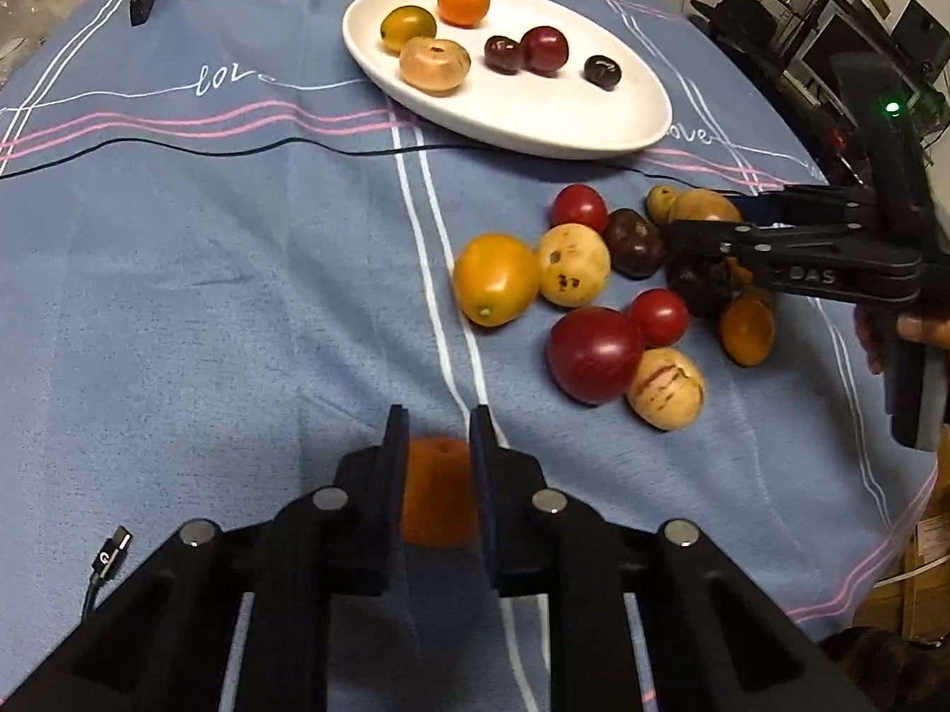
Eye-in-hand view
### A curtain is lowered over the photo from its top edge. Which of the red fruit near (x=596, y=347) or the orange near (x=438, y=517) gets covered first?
The red fruit

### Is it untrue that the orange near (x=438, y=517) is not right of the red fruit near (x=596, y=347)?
No

